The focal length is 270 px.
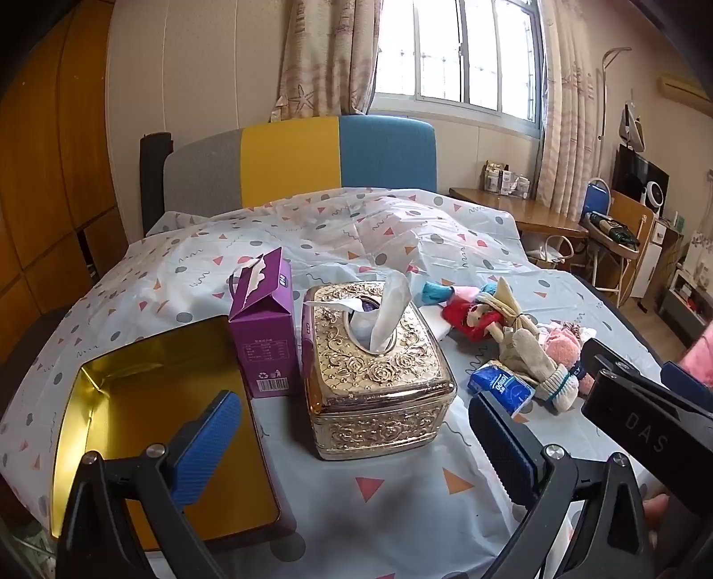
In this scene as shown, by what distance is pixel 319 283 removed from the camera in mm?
492

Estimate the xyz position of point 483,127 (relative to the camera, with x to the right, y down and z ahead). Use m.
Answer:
(0.673, -0.958, 1.072)

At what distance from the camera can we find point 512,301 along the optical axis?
1.045ft

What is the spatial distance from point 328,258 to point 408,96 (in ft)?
3.481

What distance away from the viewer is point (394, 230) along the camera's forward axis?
617 mm

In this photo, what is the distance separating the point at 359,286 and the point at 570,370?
30.4cm

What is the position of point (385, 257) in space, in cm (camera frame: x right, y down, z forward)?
(6.9, -11.7, 58.9)

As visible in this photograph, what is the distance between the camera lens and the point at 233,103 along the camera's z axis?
886 millimetres

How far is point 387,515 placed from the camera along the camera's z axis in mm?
191

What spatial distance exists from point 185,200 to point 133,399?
915 millimetres

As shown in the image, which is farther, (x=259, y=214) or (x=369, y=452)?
(x=259, y=214)

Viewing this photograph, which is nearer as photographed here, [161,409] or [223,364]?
[161,409]

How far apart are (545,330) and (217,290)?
576mm

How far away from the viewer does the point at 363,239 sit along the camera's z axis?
25.94 inches

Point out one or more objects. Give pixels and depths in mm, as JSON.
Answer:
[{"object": "open gold tin", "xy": [147, 400], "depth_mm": 275}, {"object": "tissue box", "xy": [374, 369], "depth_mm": 207}]

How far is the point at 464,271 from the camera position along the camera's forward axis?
0.513m

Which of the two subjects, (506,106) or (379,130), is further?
(506,106)

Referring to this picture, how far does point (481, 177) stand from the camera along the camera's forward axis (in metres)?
1.228
